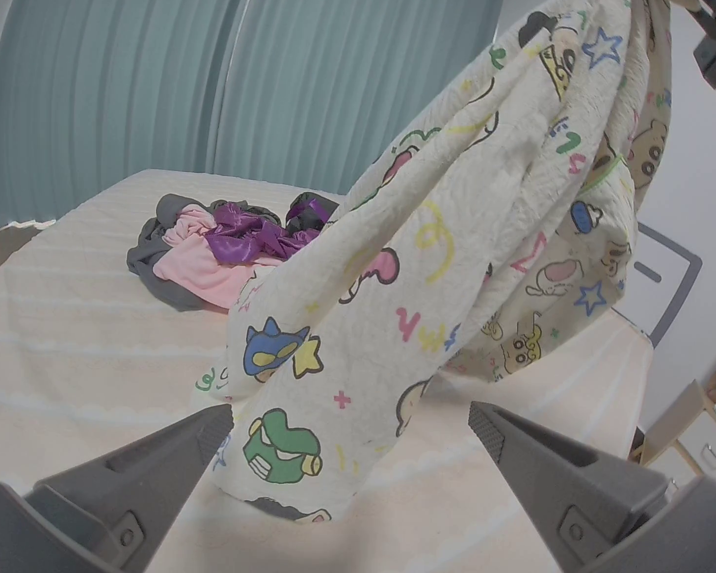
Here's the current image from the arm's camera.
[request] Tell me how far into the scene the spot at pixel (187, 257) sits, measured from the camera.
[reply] 0.284 m.
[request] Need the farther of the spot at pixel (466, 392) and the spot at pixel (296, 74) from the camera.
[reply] The spot at pixel (296, 74).
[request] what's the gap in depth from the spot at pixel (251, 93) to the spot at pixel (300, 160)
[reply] 0.326 m.
